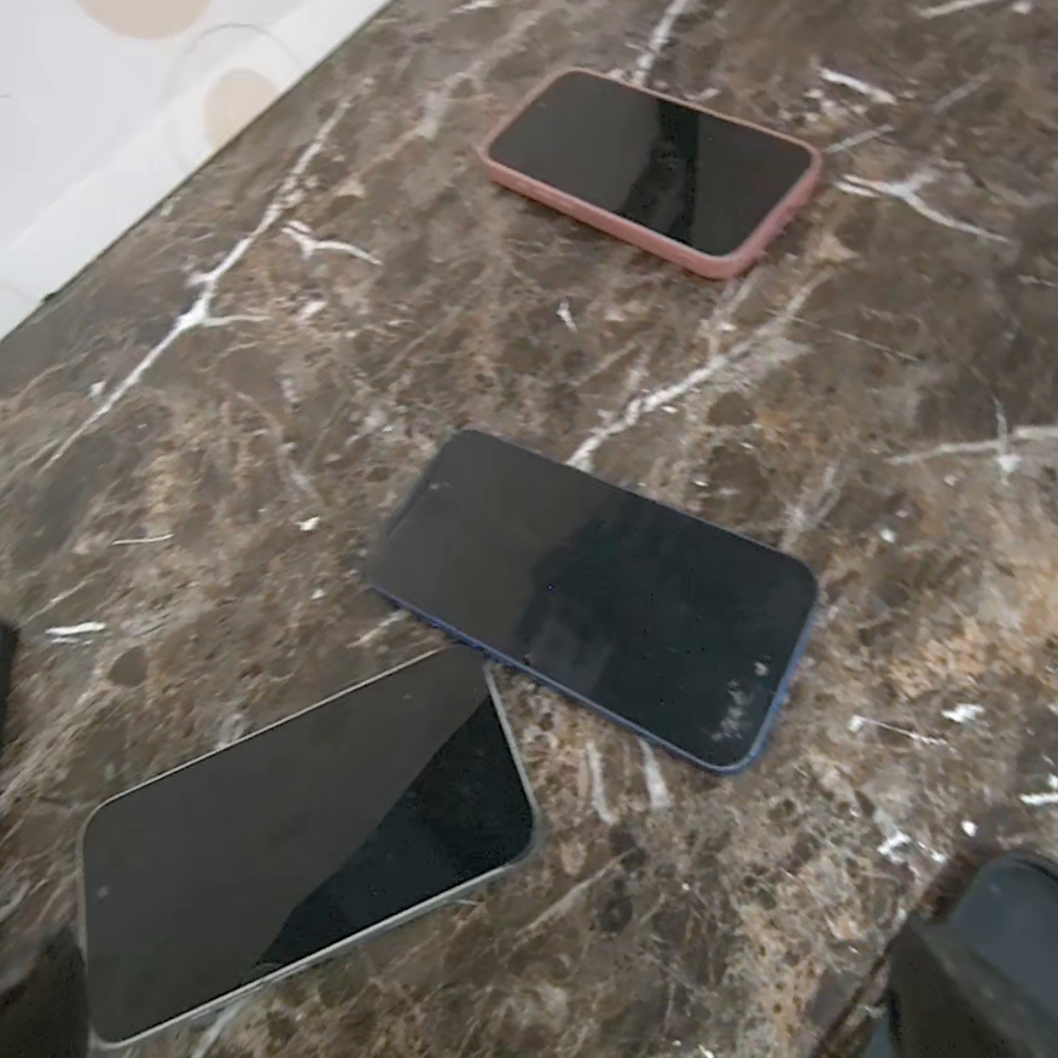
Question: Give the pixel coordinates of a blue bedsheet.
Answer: not found

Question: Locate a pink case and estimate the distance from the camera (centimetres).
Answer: (655, 167), 36.2 centimetres

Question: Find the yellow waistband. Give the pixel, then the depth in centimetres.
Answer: not found

